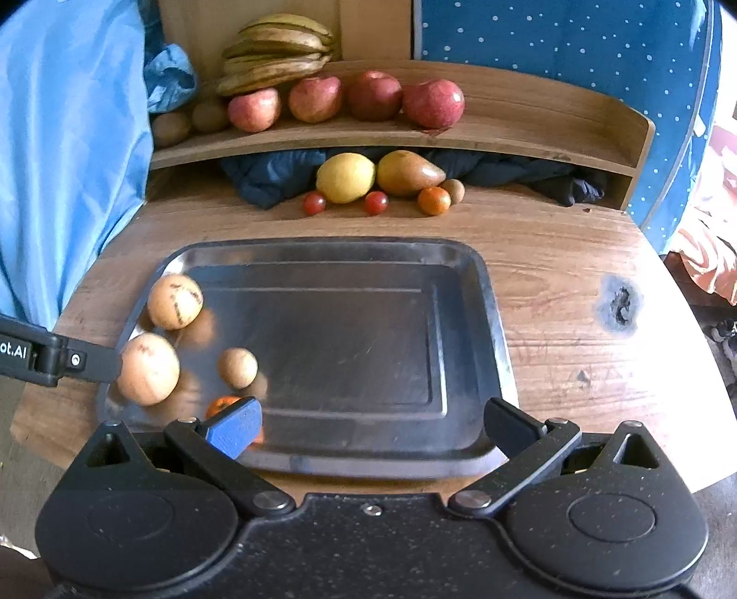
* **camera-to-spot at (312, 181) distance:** 36.8 centimeters
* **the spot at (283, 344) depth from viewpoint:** 24.5 centimeters
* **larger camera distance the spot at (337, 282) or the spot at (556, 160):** The spot at (556, 160)
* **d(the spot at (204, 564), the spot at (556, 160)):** 43.1 centimeters
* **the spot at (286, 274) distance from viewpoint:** 29.0 centimeters
